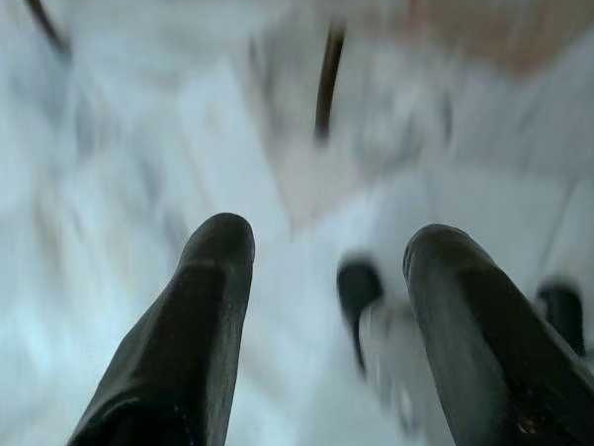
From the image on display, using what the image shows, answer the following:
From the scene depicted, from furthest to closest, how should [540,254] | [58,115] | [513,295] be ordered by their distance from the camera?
[58,115] > [540,254] > [513,295]

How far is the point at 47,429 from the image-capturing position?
2.145 ft

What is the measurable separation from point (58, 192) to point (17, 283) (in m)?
0.168

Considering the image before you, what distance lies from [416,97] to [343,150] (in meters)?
0.145

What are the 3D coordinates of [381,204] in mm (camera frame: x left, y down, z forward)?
(-133, -29, 630)

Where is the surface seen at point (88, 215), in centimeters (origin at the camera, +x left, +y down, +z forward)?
(34.8, -1.3, 66.9)

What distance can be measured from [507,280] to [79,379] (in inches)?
29.39

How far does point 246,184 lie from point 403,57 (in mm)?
324

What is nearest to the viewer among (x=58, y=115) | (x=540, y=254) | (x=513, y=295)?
(x=513, y=295)

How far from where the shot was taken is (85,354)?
2.156ft

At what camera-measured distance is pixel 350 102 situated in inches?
25.22

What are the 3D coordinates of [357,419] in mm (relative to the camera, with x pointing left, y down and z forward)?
(-94, 307, 615)

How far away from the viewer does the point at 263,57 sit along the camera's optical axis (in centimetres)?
65.6

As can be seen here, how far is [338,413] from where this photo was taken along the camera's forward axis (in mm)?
618

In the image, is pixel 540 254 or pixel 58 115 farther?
pixel 58 115

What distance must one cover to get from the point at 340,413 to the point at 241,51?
1.979ft

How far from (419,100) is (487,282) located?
2.035ft

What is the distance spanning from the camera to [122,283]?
2.162ft

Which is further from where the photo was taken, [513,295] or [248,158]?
[248,158]

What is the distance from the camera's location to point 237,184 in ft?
2.133

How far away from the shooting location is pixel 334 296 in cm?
62.9

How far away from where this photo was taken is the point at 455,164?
626mm
